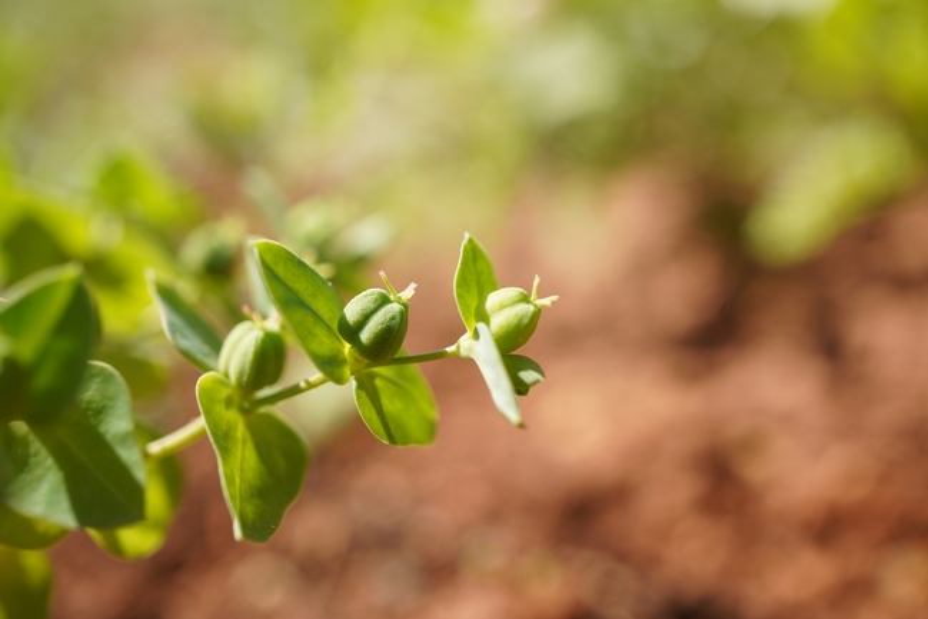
the ribbed seed pod at (515,316) distance from the green leaf at (252,459): 0.7 inches
